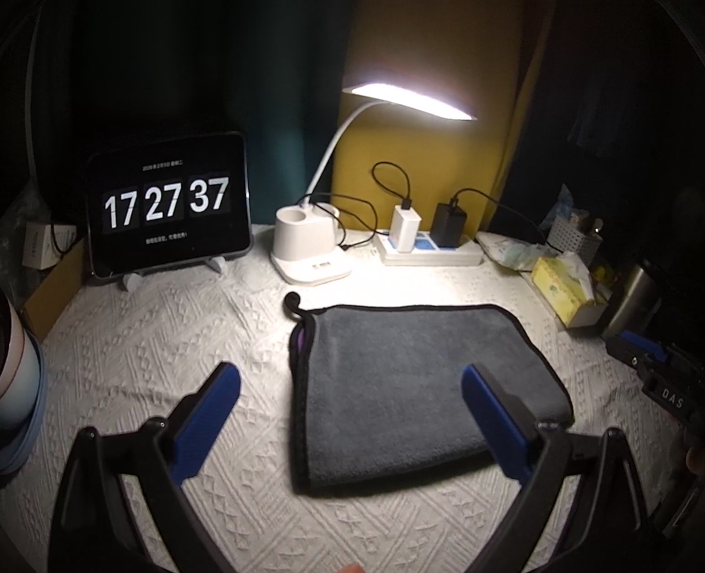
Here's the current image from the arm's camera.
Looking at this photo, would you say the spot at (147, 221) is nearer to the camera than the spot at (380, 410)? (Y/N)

N

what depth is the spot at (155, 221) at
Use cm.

The depth of the spot at (155, 221) is 30.5 cm.

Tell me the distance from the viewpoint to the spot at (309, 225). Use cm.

The depth of the spot at (309, 225) is 36.1 cm.

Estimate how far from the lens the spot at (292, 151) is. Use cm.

The spot at (292, 151) has a depth from the camera of 37.6 cm.

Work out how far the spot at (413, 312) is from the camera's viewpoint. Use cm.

The z-distance from the camera to the spot at (413, 312) is 33.8 cm.

